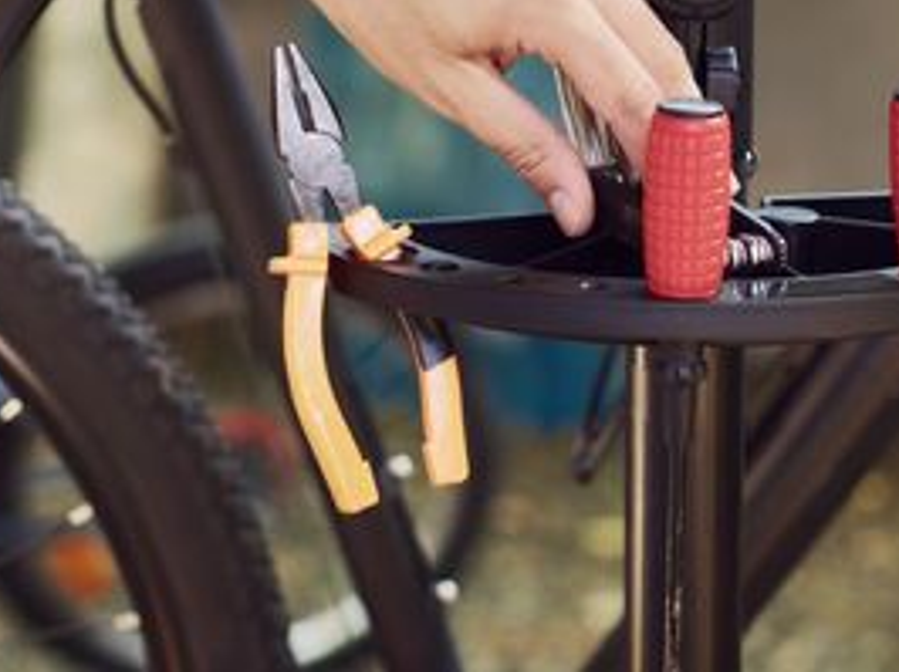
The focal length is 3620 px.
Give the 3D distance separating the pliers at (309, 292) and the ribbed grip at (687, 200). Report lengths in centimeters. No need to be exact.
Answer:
18
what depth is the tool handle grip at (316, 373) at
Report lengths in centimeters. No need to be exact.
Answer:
144
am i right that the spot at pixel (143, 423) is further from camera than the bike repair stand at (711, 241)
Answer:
Yes.
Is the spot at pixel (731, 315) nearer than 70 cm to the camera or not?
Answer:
No.
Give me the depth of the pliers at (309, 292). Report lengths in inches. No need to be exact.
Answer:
57
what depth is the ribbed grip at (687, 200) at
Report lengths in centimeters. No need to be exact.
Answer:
136
